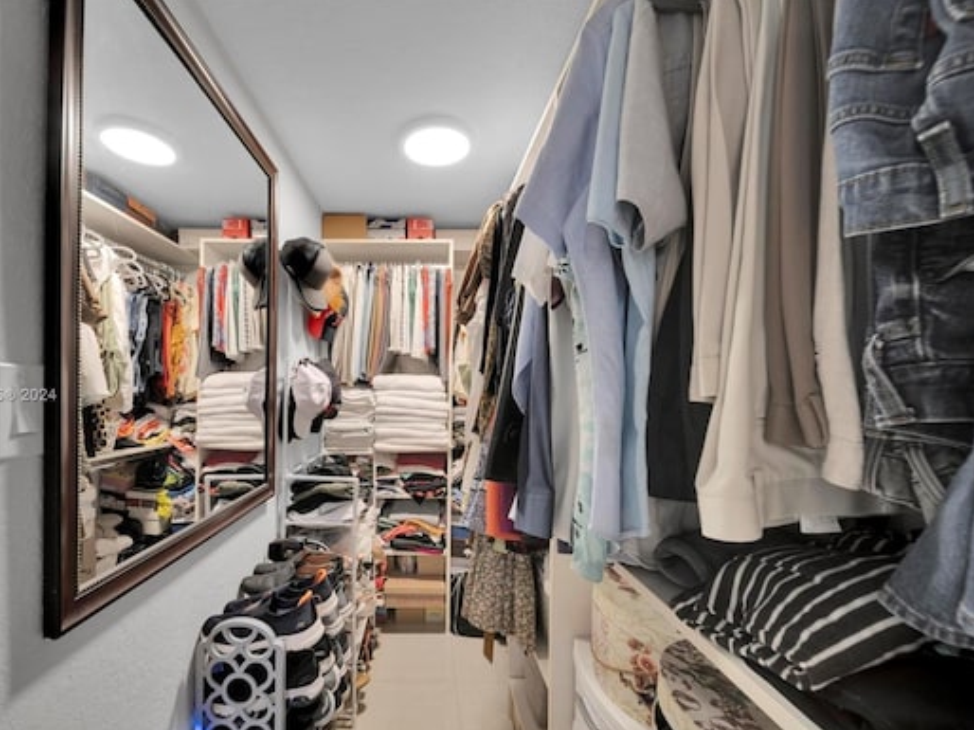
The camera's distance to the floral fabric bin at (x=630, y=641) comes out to 30.9 inches.
